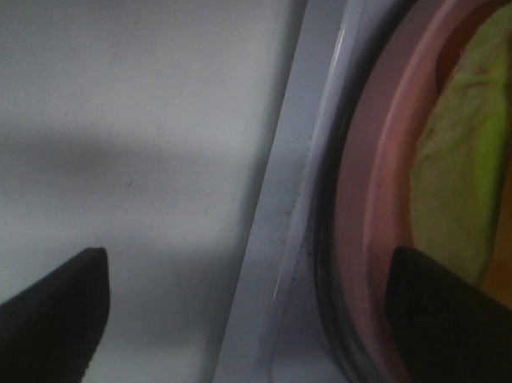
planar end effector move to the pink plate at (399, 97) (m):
right 0.047, up 0.045
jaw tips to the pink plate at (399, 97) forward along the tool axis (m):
0.030
